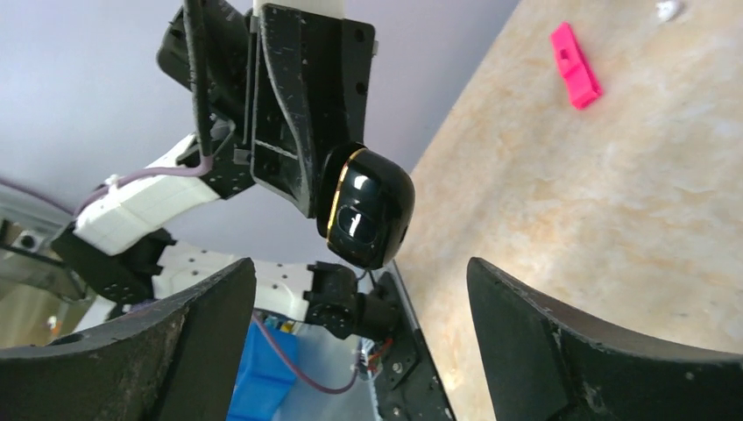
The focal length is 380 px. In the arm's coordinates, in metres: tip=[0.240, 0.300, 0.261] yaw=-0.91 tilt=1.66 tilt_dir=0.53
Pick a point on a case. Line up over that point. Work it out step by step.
Case: pixel (368, 206)
Where the gripper would land: (691, 409)
Error right in the image ≈ 0.013 m, after correcting for the viewing angle (in raw pixels, the point is left of the landing spot)
Error up in the image ≈ 0.019 m
Image right, in the arm's axes = (cos(yaw), sin(yaw)) = (cos(-0.91), sin(-0.91)) = (0.614, -0.790)
Image up, in the arm's axes = (-sin(yaw), cos(yaw)) = (0.790, 0.614)
Move = error right × image right + error up × image up = 0.013 × (0.614, -0.790) + 0.019 × (0.790, 0.614) = (0.023, 0.001) m
Goal = tip + move = (0.240, 0.300) + (0.023, 0.001) = (0.263, 0.301) m
Length of the move = √(0.023² + 0.001²) = 0.023 m
Lined up to begin with (within 0.02 m)? 0.023 ≥ 0.02, so no
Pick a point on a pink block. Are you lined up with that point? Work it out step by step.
Pink block: pixel (576, 78)
Where the gripper would land: (691, 409)
Error right in the image ≈ 0.090 m, after correcting for the viewing angle (in raw pixels, the point is left of the landing spot)
Error up in the image ≈ 0.324 m
Image right, in the arm's axes = (cos(yaw), sin(yaw)) = (cos(-0.91), sin(-0.91)) = (0.614, -0.790)
Image up, in the arm's axes = (-sin(yaw), cos(yaw)) = (0.790, 0.614)
Move = error right × image right + error up × image up = 0.090 × (0.614, -0.790) + 0.324 × (0.790, 0.614) = (0.311, 0.128) m
Goal = tip + move = (0.240, 0.300) + (0.311, 0.128) = (0.551, 0.428) m
Length of the move = √(0.311² + 0.128²) = 0.336 m
Lined up (within 0.02 m)? 0.336 ≥ 0.02, so no
